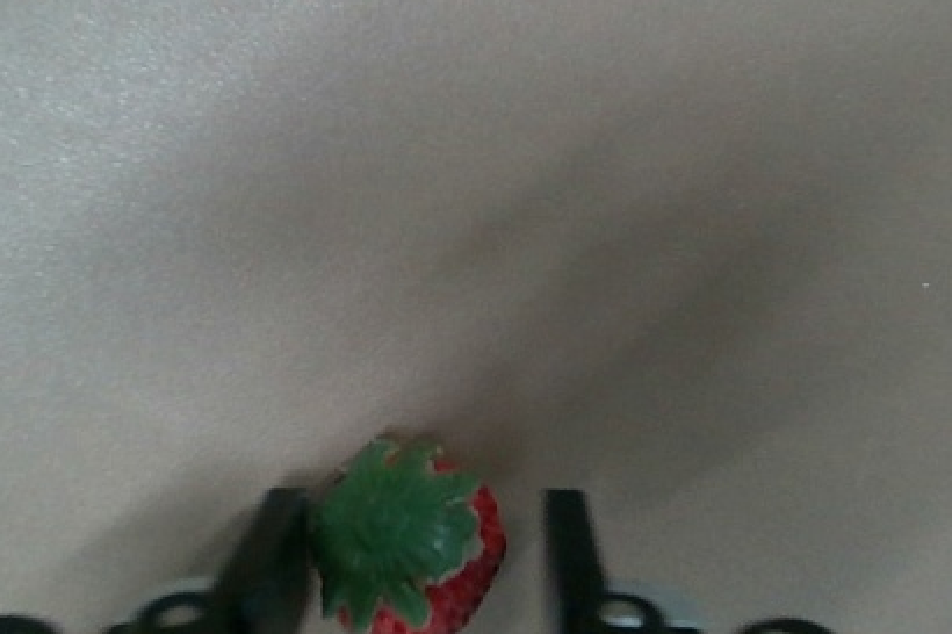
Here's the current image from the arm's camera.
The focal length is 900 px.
What distance separates the strawberry from the camera in millimeters? Roughly is fine.
~141 millimetres
Tell me how wide the strawberry is. Measure in millimeters. Roughly is fine.
~30 millimetres
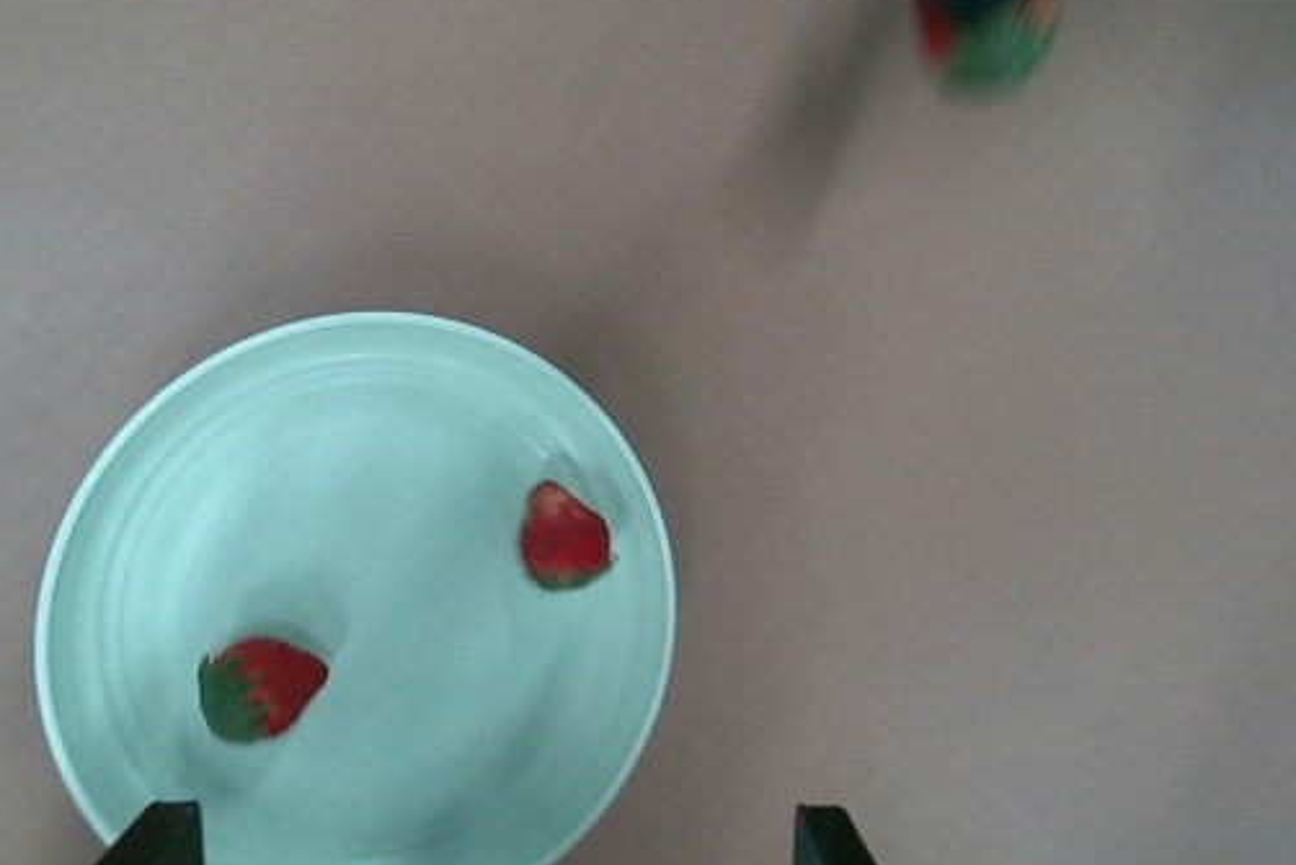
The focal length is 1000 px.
What distance separates the strawberry at (262,680) from the camera in millimeters? Roughly is fine.
~291 millimetres
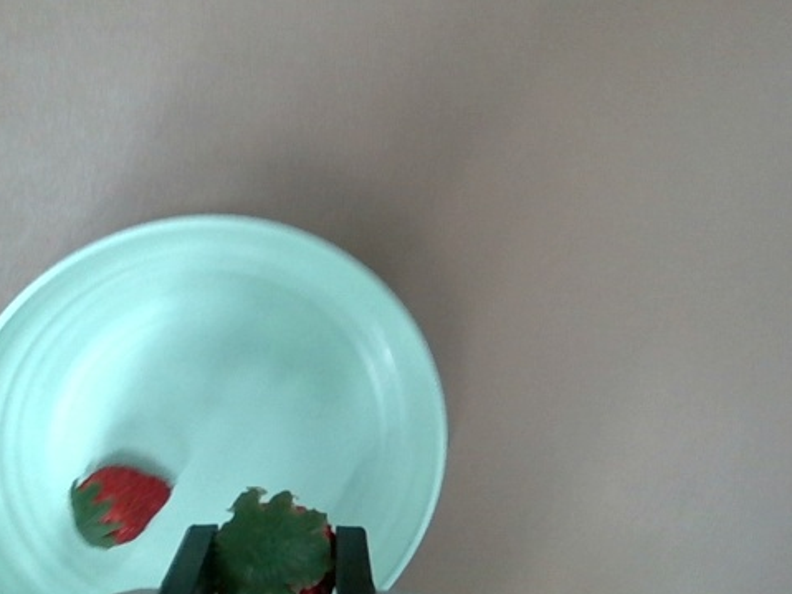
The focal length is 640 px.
What distance separates the plate from the camera in millimeters? Roughly is fine.
~270 millimetres
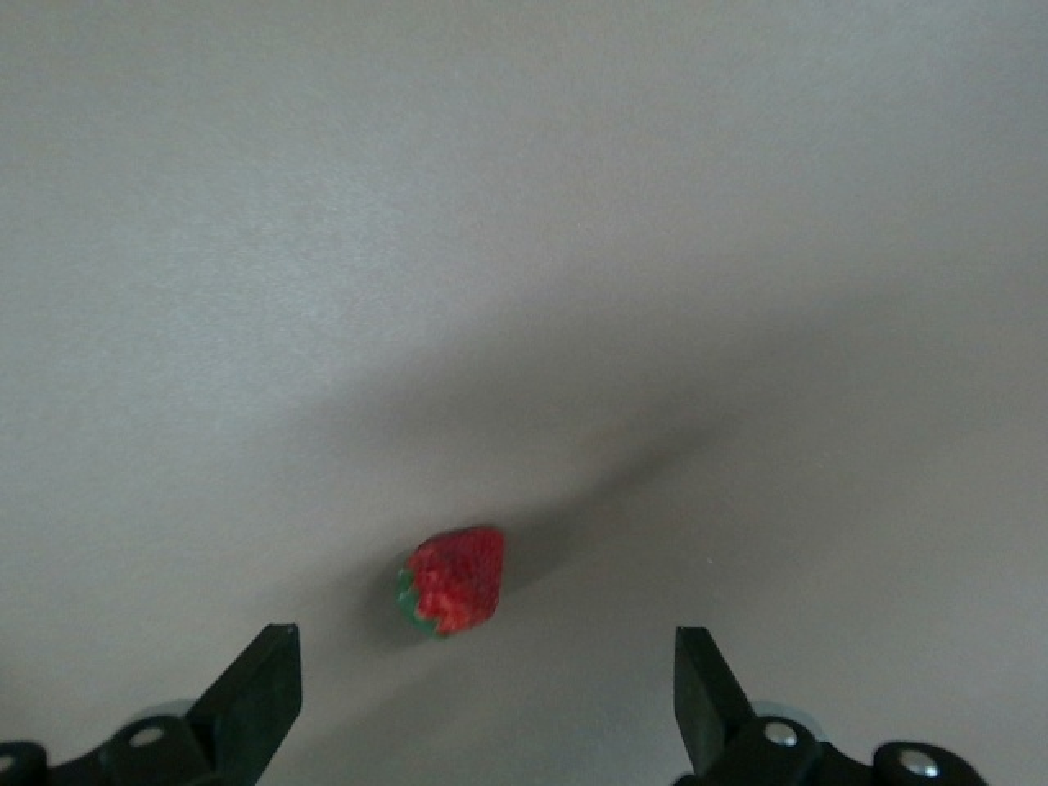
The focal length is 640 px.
What distance separates the strawberry from the camera in millimeters? Roughly is fine.
~194 millimetres
